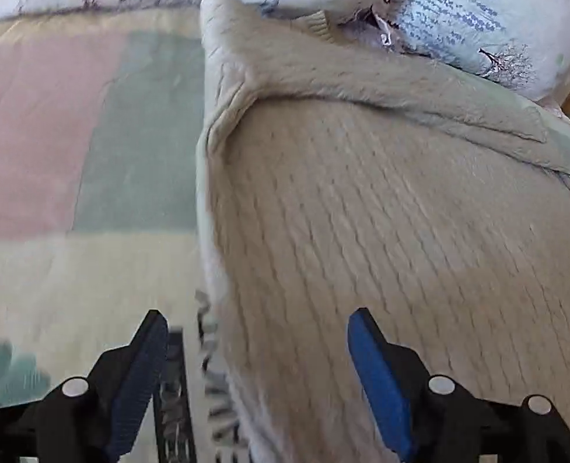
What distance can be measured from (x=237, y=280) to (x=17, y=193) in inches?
4.72

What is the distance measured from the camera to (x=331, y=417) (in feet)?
0.385

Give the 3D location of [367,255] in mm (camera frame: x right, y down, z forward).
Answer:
(40, 12, 169)

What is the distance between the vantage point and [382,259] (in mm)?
171

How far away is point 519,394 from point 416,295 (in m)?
0.083

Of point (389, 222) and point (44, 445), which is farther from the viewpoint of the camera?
point (389, 222)

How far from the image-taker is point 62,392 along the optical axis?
0.212ft

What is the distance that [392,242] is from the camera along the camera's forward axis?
0.180 metres

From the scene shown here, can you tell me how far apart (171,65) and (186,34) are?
58mm

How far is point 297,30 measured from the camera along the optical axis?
0.339 meters

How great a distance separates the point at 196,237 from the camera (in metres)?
0.158

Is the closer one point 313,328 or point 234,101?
point 313,328

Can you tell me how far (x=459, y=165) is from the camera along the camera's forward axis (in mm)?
263

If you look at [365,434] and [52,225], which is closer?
[365,434]

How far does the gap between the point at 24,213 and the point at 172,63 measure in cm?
16.6

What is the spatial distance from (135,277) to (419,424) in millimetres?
119

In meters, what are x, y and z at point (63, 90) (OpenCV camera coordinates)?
(-0.147, -0.096, 0.194)

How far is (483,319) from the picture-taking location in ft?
0.545

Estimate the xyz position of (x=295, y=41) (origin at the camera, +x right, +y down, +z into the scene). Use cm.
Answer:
(1.3, -18.7, 31.8)

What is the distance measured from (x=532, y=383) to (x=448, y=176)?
0.156m

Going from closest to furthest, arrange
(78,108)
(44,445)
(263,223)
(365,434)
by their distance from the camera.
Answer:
(44,445) → (365,434) → (263,223) → (78,108)

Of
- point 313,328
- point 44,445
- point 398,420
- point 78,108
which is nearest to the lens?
point 44,445

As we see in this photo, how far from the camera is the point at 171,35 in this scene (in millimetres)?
270
